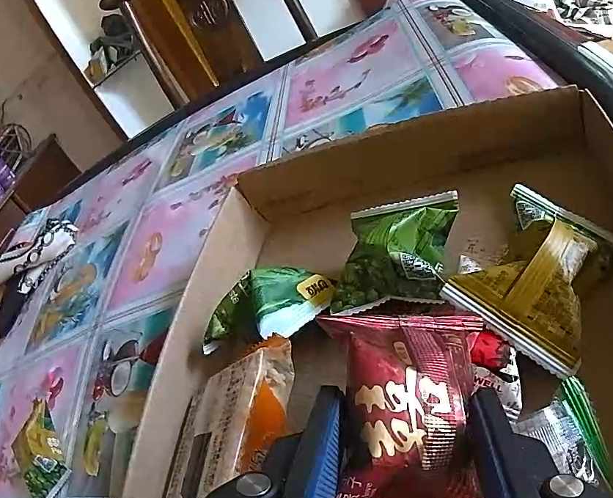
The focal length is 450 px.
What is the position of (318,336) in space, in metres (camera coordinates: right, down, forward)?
(0.005, 0.039, 0.203)

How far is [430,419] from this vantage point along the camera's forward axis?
0.327 feet

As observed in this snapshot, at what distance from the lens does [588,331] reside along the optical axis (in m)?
0.139

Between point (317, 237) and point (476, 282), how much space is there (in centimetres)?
12.7

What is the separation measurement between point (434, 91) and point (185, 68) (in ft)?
4.277

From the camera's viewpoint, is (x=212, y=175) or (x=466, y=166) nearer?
(x=466, y=166)

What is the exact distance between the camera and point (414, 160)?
0.768 feet

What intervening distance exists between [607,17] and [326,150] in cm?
132.6

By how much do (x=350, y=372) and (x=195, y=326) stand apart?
0.419 feet

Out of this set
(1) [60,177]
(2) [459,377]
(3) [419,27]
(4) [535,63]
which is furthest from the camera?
(1) [60,177]

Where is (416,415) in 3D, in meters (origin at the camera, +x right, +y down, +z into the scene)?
(0.025, 0.040, 0.100)

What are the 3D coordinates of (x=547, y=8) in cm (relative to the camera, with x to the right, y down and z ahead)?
(63.2, -70.1, 100.5)

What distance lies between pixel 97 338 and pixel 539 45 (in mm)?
402

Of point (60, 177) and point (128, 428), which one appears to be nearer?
point (128, 428)

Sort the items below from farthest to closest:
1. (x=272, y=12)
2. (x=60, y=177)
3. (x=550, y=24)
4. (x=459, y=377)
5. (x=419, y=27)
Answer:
(x=60, y=177), (x=272, y=12), (x=419, y=27), (x=550, y=24), (x=459, y=377)

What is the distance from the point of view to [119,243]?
1.320ft

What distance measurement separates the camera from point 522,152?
21.2 cm

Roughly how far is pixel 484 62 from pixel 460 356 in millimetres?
265

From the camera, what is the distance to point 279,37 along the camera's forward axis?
144.9 centimetres

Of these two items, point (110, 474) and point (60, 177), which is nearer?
point (110, 474)

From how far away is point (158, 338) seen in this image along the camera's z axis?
0.902ft

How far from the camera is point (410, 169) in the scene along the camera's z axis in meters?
0.238

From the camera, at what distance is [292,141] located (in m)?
0.363
